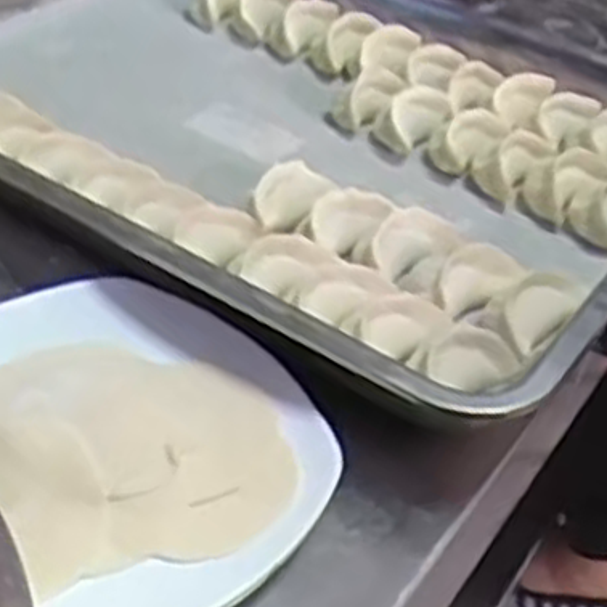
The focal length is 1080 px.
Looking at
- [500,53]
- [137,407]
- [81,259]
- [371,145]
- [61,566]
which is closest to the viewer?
[61,566]

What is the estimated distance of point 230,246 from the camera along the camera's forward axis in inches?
21.47

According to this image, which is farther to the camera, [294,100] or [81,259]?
[294,100]

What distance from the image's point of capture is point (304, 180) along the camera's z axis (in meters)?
0.57

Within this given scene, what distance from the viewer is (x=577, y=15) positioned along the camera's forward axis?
0.85m

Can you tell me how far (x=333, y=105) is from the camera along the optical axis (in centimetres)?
67.1

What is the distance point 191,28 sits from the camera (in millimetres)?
761

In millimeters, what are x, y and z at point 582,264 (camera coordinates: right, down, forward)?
(151, -21, 585)

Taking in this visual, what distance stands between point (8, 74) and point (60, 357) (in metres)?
0.31

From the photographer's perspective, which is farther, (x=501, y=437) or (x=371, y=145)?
(x=371, y=145)

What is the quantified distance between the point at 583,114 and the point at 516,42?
82 millimetres

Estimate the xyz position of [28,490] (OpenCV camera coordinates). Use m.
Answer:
(-0.103, 0.070, 0.401)

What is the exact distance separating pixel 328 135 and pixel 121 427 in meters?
0.30

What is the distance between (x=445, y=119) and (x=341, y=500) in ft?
1.00

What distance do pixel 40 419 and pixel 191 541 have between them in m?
0.08

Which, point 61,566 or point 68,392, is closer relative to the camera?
point 61,566

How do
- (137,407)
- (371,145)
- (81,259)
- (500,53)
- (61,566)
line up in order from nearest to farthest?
(61,566) → (137,407) → (81,259) → (371,145) → (500,53)

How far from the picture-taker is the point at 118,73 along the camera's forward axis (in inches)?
27.58

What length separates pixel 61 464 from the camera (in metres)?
0.41

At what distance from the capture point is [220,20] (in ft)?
2.49

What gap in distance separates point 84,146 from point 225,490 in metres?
0.24

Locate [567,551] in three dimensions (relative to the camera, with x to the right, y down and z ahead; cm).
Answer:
(26.4, 24.8, 108.9)

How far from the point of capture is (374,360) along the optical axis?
43.0 centimetres
